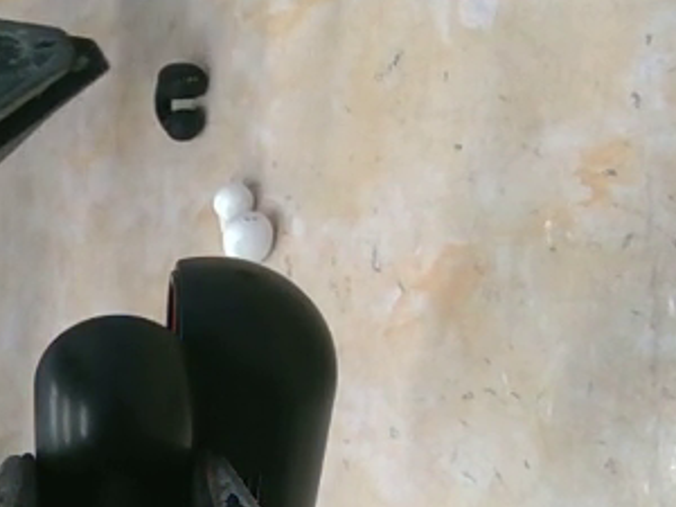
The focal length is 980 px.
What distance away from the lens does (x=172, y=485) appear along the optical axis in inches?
5.15

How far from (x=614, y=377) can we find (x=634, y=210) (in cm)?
3.5

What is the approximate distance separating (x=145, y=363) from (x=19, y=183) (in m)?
0.38

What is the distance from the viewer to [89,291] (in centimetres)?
41.7

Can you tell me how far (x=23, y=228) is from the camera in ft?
1.57

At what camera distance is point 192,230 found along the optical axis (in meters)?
0.35

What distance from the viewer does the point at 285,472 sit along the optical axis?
0.480 ft

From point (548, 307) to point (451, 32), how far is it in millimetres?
73

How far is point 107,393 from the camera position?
125mm

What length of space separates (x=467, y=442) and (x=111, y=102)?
225 mm

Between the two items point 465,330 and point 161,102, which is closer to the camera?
point 465,330

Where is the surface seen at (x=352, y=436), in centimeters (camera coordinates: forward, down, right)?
(28.0, 5.2, 0.3)

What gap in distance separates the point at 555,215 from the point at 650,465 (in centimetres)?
5.7

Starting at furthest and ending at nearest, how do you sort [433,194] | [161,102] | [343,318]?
[161,102]
[343,318]
[433,194]

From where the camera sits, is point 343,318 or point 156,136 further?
point 156,136

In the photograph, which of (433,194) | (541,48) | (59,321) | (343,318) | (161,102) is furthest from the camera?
(59,321)

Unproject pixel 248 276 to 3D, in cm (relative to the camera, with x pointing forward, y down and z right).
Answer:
(14.4, 0.3, -1.4)

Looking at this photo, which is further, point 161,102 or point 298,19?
point 161,102

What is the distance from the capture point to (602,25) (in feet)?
0.73

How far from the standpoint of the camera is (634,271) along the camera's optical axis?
21.4 centimetres

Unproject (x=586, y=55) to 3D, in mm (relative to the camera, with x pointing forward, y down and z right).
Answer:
(224, -41, 51)

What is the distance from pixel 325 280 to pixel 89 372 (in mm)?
169

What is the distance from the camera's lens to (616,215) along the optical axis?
21.8cm
